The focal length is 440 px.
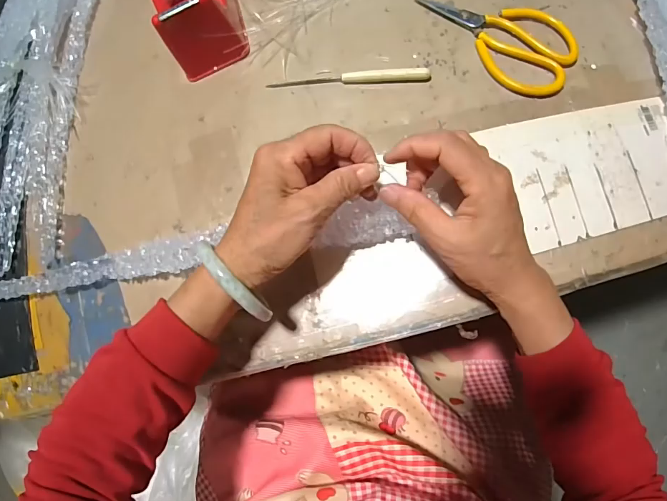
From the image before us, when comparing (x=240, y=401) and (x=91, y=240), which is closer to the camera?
(x=91, y=240)

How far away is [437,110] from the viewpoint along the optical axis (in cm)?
36.7

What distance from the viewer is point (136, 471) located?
26.1cm

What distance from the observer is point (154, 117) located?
417mm

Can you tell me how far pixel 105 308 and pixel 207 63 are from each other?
260mm

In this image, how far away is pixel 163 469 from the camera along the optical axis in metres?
0.585

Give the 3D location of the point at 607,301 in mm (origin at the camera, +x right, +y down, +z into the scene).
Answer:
(635, 113, 876)

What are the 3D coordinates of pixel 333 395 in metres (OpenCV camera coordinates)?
(-0.001, 0.162, 0.478)

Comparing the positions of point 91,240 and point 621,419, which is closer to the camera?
point 621,419

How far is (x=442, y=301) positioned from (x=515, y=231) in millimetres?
90

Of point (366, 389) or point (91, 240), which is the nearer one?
point (91, 240)

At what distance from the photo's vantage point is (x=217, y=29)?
36.3 cm

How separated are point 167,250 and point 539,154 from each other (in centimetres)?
32.8

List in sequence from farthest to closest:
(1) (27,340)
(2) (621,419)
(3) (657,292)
(3) (657,292)
(1) (27,340)
(2) (621,419)

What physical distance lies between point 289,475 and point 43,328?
1.001 ft

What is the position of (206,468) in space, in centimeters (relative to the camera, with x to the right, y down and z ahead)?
(-15.4, 25.7, 46.3)

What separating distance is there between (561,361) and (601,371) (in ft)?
0.123

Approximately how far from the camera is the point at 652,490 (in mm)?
235

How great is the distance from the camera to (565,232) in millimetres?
326

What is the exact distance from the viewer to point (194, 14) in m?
0.338

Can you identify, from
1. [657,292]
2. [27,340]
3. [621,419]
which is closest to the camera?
[621,419]

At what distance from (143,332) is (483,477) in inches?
13.83

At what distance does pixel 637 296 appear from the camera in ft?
2.886
